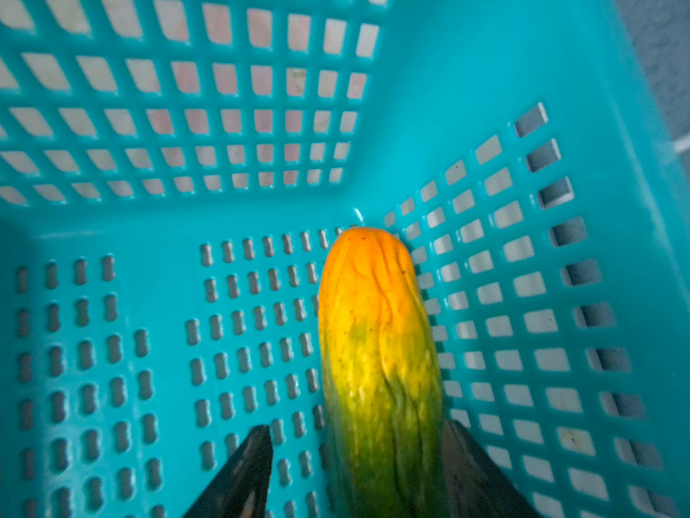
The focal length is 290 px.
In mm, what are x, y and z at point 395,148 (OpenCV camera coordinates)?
(21, -42, 122)

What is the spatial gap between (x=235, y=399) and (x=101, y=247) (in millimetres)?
79

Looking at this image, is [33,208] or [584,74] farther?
[33,208]

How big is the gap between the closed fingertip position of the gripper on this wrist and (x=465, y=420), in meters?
0.050

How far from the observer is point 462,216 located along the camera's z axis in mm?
104

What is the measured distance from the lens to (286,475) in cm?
11.8

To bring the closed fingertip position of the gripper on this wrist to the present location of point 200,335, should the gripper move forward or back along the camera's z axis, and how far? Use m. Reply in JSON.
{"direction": "forward", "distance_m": 0.031}

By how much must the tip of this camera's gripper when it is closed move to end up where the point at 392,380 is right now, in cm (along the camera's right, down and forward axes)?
(1.4, -1.8, 0.0)

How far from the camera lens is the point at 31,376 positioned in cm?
10.6

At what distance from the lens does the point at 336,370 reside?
0.095 metres

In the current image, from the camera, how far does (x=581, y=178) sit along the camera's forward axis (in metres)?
0.073

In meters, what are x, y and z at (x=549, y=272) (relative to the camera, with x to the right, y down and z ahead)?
(0.058, 0.004, 0.081)

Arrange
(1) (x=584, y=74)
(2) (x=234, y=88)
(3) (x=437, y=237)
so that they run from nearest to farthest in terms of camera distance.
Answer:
(1) (x=584, y=74) → (2) (x=234, y=88) → (3) (x=437, y=237)

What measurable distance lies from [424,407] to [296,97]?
0.346 ft

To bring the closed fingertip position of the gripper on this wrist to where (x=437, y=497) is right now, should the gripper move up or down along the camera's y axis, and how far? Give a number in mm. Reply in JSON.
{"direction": "down", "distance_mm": 17}

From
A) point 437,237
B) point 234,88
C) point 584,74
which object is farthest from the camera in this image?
point 437,237

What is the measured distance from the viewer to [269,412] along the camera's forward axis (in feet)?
0.401

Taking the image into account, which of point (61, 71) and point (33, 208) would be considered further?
point (33, 208)

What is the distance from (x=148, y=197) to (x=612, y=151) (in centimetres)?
14.9

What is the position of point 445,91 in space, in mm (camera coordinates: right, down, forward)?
(34, -52, 99)

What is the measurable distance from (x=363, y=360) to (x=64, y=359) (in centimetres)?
11.2

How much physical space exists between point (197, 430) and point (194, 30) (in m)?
0.125

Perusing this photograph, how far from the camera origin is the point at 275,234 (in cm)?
14.1

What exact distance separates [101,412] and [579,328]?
6.33 inches

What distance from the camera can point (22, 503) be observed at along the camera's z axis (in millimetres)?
97

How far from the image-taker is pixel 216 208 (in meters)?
0.133

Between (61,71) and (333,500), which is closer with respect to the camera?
(61,71)
